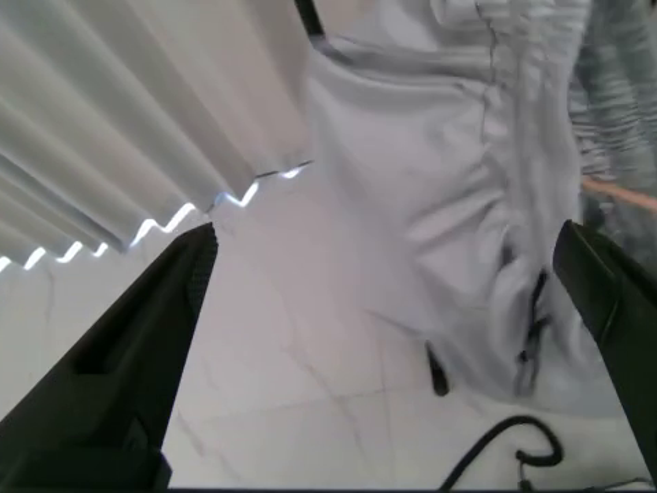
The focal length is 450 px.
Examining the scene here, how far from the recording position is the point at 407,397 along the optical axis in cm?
118.9

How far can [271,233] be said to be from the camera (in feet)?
5.428

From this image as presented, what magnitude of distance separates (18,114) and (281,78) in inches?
31.08

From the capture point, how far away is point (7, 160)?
4.848ft

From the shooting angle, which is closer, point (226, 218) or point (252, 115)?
point (252, 115)

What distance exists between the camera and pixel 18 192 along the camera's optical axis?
5.265 ft

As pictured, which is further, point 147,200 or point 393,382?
point 147,200

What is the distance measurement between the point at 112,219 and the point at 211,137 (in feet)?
1.866

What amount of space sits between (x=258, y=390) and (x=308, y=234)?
1.824ft

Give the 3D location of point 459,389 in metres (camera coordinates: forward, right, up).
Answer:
(1.152, 0.346, -0.378)

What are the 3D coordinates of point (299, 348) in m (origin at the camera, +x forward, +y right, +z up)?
(1.375, -0.089, -0.315)

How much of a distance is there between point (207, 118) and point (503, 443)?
51.03 inches

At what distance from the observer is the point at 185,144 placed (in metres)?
1.502

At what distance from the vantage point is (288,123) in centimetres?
150.6

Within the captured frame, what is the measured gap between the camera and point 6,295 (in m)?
1.964

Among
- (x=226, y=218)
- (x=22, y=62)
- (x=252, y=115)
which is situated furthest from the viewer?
(x=226, y=218)

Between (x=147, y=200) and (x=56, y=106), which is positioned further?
(x=147, y=200)

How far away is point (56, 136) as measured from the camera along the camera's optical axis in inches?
56.41

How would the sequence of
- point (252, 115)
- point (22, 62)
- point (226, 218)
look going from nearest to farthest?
point (22, 62) → point (252, 115) → point (226, 218)

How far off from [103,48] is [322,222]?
32.54 inches

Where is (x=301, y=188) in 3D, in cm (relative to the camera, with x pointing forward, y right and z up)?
(171.7, -10.0, 22.5)

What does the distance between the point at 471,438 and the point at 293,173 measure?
112.3 cm

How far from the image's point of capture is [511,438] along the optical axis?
1054mm
